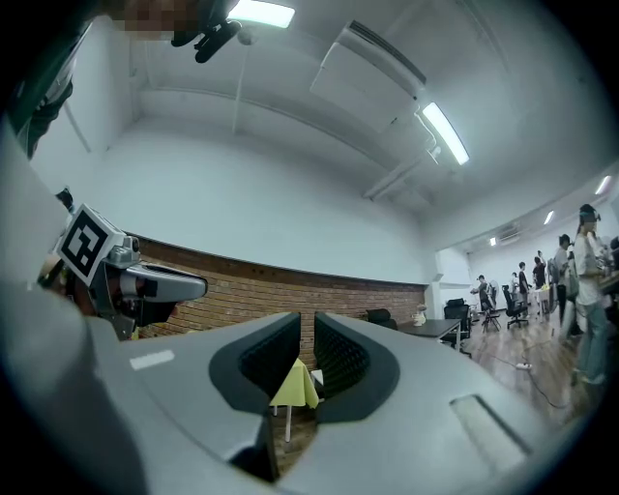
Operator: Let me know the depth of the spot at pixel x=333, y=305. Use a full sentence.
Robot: The estimated depth of the spot at pixel x=333, y=305 from the camera is 1.58 meters.
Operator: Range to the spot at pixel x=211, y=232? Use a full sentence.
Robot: The spot at pixel x=211, y=232 lies at roughly 1.14 meters from the camera.
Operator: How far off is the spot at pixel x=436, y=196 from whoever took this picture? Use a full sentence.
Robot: From the lens, the spot at pixel x=436, y=196 is about 2.62 meters away.
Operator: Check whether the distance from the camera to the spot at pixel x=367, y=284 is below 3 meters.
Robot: yes
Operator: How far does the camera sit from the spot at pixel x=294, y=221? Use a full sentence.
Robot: The distance from the camera to the spot at pixel x=294, y=221 comes out to 1.55 meters.
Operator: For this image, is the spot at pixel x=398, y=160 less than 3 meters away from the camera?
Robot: yes
